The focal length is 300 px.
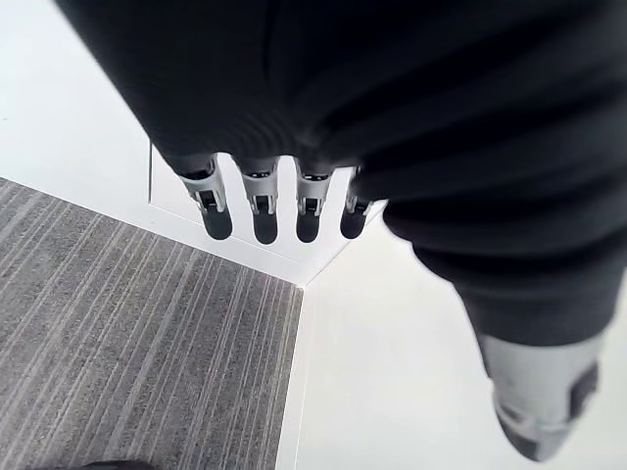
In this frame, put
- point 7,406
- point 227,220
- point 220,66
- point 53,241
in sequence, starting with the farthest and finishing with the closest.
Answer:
point 53,241
point 7,406
point 227,220
point 220,66

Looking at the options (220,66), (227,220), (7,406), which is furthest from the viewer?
(7,406)

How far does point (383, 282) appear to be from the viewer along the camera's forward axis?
1.360ft

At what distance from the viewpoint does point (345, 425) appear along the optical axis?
0.388 meters

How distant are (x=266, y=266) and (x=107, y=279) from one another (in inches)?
12.25

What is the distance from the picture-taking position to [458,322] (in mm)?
270

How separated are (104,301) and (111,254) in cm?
9.9

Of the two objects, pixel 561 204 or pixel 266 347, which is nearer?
pixel 561 204

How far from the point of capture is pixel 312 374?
528mm

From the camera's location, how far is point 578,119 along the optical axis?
0.050m

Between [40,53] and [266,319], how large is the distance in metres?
0.551

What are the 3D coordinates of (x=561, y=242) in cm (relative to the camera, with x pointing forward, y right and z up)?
(6.0, 5.0, 0.0)

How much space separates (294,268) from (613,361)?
0.581 meters

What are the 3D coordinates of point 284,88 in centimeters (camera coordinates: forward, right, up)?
(6.0, -0.7, 3.1)

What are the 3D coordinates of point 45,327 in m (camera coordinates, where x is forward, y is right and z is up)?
(0.483, -0.444, -0.137)

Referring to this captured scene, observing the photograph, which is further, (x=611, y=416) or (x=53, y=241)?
(x=53, y=241)

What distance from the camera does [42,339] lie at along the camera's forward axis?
473mm

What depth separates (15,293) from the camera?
487 millimetres

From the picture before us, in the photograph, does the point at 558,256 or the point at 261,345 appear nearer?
the point at 558,256

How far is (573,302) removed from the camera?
0.067 m

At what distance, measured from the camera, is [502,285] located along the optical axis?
70mm

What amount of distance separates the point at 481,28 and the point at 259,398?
0.636 m

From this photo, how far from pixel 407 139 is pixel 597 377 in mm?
104
